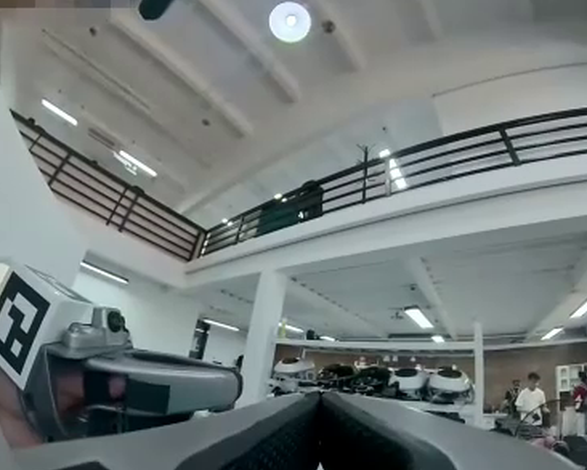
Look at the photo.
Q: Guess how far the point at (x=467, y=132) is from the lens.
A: Looks like 230.6 cm.
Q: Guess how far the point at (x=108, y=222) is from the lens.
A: Looks like 402.2 cm.
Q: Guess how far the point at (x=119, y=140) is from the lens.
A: Looks like 663.6 cm.
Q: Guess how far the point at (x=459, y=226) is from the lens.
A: Looks like 172.2 cm.
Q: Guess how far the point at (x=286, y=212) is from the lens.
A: Looks like 376.3 cm.
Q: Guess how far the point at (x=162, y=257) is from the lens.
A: Looks like 456.7 cm.
